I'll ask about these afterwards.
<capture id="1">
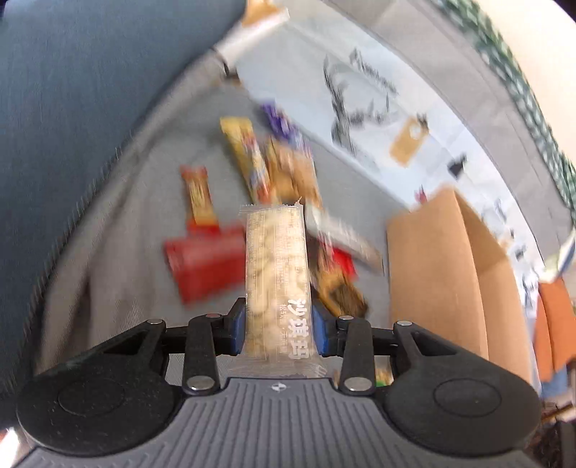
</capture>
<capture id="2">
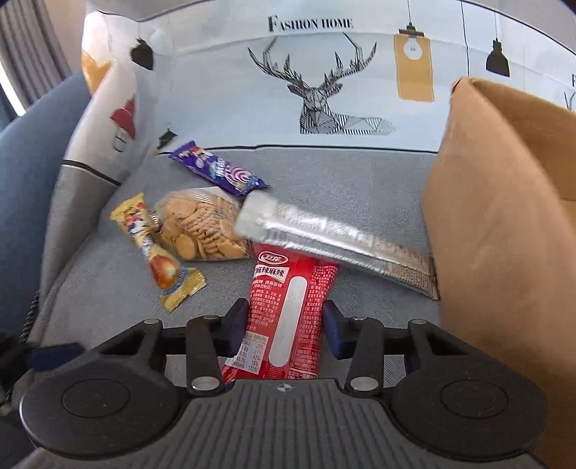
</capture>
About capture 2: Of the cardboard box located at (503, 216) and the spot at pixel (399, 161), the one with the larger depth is the spot at pixel (399, 161).
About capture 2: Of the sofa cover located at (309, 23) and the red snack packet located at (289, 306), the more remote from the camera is the sofa cover.
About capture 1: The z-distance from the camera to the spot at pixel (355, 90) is 18.2 inches.
